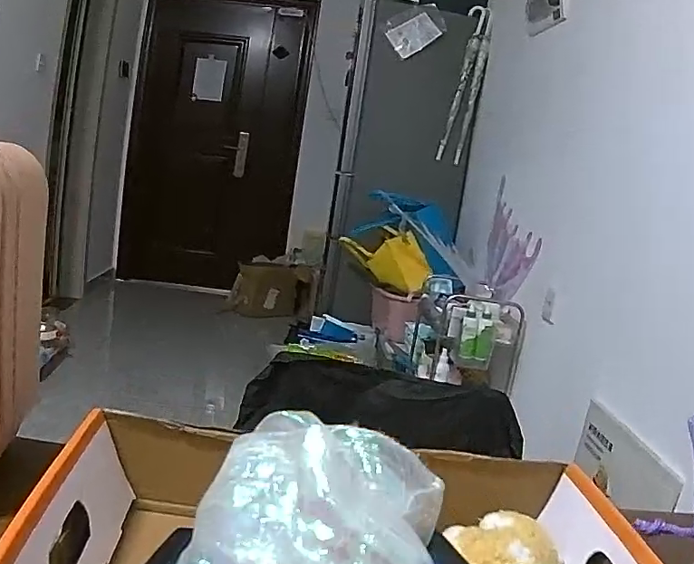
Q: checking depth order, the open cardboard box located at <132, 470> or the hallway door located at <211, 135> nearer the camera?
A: The open cardboard box.
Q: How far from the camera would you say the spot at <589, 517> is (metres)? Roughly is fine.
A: 0.39 metres.
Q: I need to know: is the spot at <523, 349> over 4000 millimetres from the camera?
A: No.
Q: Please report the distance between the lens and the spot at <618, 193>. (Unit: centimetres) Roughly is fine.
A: 150 centimetres.
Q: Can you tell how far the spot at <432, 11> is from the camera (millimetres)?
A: 2820 millimetres.
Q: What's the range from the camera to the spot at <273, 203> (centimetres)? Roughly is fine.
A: 471 centimetres.
